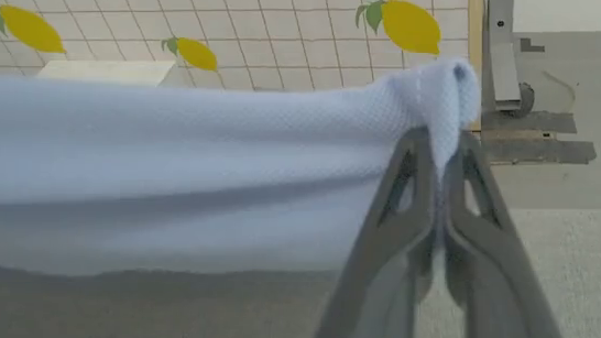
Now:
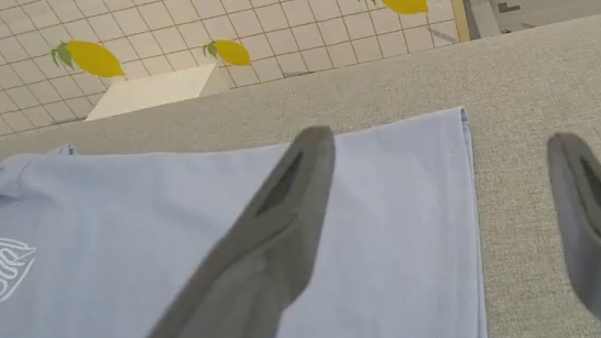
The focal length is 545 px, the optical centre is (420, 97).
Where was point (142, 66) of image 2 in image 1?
[87, 48]
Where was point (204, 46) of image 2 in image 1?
[163, 41]
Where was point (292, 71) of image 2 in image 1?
[264, 88]
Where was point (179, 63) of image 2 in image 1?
[132, 53]
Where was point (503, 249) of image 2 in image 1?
out of view
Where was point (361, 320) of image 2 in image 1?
out of view
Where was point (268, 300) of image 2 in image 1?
on the gripper
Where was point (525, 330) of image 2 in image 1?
out of view
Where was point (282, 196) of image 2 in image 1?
on the gripper
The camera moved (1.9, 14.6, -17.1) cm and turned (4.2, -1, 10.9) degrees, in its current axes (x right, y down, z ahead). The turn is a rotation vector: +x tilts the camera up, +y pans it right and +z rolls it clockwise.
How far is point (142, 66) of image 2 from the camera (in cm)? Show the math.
Match in image 1: (87, 48)
Lens distortion: small
Corrected for the turn = (87, 48) rotated by (-4.2, 1, -10.9) degrees = (100, 150)
Disparity in y = 150 - 66 = 84 px
Pixels from centre = 150 - 97 = 53 px
Depth = (focal length * move down - pixels from centre * move ahead) / disparity = (545 * 14.6 - 53 * (-17.1)) / 84 = (7957 - (-906.3)) / 84 = 8863.3 / 84 = 105.5 cm
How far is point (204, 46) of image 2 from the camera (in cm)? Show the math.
Match in image 1: (163, 41)
Lens distortion: small
Corrected for the turn = (163, 41) rotated by (-4.2, 1, -10.9) degrees = (173, 129)
Disparity in y = 129 - 46 = 83 px
Pixels from centre = 129 - 97 = 32 px
Depth = (focal length * move down - pixels from centre * move ahead) / disparity = (545 * 14.6 - 32 * (-17.1)) / 83 = (7957 - (-547.2)) / 83 = 8504.2 / 83 = 102.5 cm
